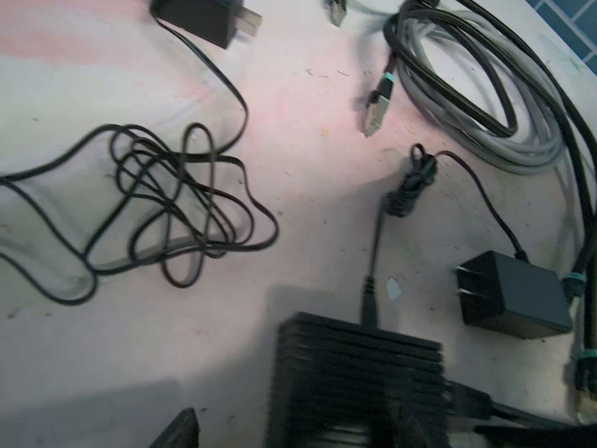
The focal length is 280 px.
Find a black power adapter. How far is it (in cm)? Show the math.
Pixel: (204, 8)
Edges: (153, 15), (259, 15)
Span in the image = 259 − 153 = 106 px
Physical span ≈ 6.8 cm
Depth = focal length × physical span ÷ span in the image = 280 × 6.8 ÷ 106 = 18.0 cm
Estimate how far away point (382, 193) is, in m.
0.184
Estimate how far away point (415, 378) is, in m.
0.109
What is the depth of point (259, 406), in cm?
11.4
